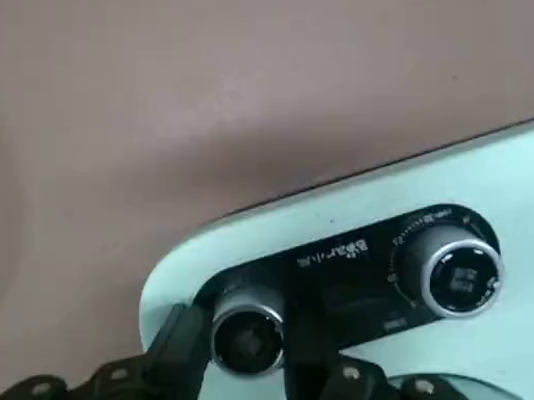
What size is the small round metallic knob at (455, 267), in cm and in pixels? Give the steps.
True size ~ 3.1 cm
Edge pixels: (426, 303), (479, 238)
Size in pixels = sqrt((479 - 426)**2 + (303 - 238)**2) = 84 px
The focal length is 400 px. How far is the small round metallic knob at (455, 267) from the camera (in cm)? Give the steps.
Distance = focal length * true size / size in pixels = 400 * 3.1 / 84 = 14.8 cm
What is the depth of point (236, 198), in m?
0.22
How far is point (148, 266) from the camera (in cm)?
22.4
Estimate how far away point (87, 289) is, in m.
0.23
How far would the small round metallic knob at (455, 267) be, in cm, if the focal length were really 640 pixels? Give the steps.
Distance = focal length * true size / size in pixels = 640 * 3.1 / 84 = 23.6 cm
